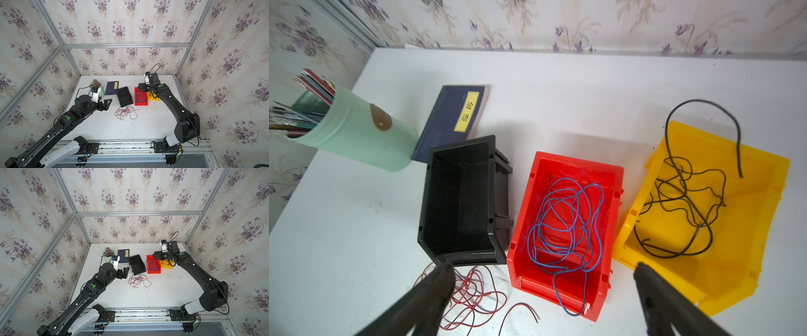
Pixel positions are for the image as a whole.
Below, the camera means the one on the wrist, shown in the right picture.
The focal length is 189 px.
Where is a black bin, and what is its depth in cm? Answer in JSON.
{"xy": [461, 146], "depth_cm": 30.3}
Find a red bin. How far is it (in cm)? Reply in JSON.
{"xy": [577, 163], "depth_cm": 25.0}
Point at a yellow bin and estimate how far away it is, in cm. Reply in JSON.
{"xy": [749, 232], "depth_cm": 19.8}
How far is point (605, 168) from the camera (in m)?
0.24
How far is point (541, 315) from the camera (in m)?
0.28
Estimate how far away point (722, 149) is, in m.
0.22
